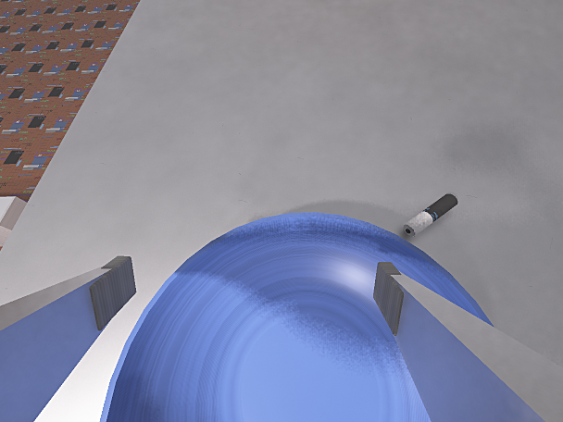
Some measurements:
Given the spot at pixel (78, 102) and the spot at pixel (510, 291), return the one farther from the camera. -> The spot at pixel (78, 102).
Are the camera and the bowl at (277, 334) separated by more than 6.9 cm? Yes or no? -> Yes.
How far is the battery at (430, 215) from me, looking through this camera? (Unit: centimeters) -> 18.1 cm.
What is the Euclidean distance between the spot at pixel (424, 284) and the battery at (430, 215)? (Unit: centimeters) -> 6.1 cm.
Is the separation between the spot at pixel (424, 284) and the camera under 8 cm? Yes or no? -> No.
